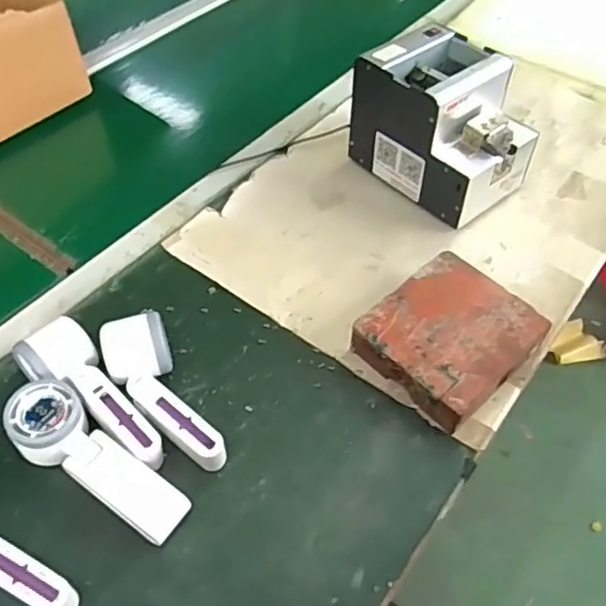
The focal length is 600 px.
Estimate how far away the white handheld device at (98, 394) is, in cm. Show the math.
Edge pixels: (49, 322), (155, 470)
True span ≈ 15.9 cm
Span in pixels = √((155 − 49)² + (470 − 322)²) = 182 px
Distance = focal length × true span ÷ span in pixels = 600 × 15.9 ÷ 182 = 52.4 cm
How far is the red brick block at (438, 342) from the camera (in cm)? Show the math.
Edge pixels: (384, 297), (494, 392)
True span ≈ 14.1 cm
Span in pixels = √((494 − 384)² + (392 − 297)²) = 145 px
Distance = focal length × true span ÷ span in pixels = 600 × 14.1 ÷ 145 = 58.3 cm
